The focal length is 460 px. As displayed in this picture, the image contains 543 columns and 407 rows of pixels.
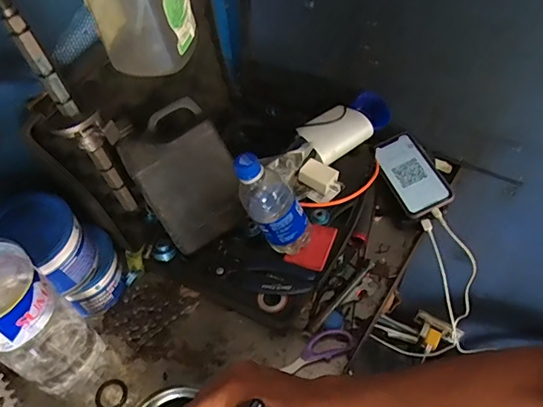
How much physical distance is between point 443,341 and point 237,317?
2.424 ft

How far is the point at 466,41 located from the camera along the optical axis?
0.619m

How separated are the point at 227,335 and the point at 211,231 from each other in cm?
14.7

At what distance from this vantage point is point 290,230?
0.589m

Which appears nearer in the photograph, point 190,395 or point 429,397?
point 429,397

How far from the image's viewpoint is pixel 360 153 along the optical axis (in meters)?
0.744

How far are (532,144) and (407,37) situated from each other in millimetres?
249

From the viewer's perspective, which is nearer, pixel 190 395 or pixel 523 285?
pixel 190 395

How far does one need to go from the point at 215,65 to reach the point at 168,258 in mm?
331

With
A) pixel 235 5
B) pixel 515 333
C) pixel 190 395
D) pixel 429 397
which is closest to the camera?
pixel 429 397

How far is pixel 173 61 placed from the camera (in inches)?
12.35

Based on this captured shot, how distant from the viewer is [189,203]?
0.625 metres

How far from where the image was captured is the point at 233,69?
0.867 metres

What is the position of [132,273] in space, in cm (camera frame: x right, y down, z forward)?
(-20.8, 10.4, 68.4)

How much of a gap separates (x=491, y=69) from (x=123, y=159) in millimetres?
535

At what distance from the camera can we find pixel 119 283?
66.5 centimetres

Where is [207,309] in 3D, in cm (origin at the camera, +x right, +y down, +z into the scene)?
(-9.2, 15.4, 66.1)

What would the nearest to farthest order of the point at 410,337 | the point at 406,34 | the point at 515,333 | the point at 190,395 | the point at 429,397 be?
the point at 429,397, the point at 190,395, the point at 406,34, the point at 515,333, the point at 410,337

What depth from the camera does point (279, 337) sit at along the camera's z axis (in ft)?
2.066

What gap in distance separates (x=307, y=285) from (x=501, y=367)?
10.17 inches

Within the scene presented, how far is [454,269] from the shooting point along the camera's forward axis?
0.718 m

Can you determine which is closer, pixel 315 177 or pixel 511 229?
pixel 315 177

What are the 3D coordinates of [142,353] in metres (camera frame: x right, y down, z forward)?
(-0.179, 0.208, 0.634)
